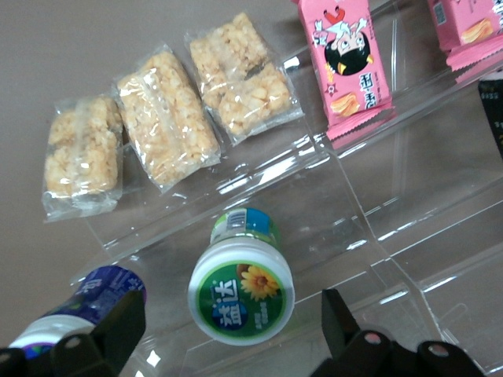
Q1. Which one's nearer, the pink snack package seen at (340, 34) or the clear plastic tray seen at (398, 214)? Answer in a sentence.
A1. It's the pink snack package.

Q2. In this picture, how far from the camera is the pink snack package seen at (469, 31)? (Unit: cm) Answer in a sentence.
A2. The camera is 22.1 centimetres from the pink snack package seen at (469, 31).

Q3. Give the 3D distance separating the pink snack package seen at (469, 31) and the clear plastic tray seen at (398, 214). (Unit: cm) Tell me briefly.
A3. Around 17.3 centimetres, point to point.

